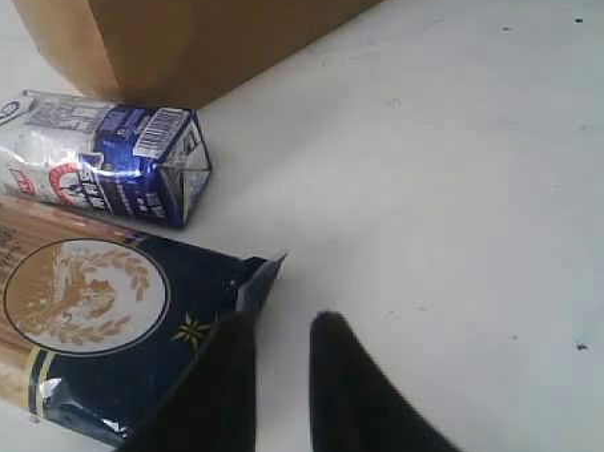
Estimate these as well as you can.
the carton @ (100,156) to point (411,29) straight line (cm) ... 23
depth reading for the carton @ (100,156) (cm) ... 29
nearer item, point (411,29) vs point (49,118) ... point (49,118)
